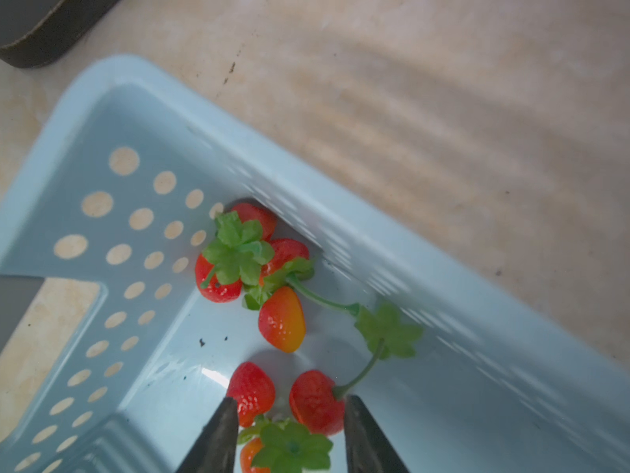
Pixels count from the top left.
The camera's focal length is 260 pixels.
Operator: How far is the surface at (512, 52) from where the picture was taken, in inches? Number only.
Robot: 4.9
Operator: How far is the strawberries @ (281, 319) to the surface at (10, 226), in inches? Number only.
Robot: 3.4
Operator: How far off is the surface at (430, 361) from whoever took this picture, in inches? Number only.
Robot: 4.4
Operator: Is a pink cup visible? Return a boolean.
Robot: False
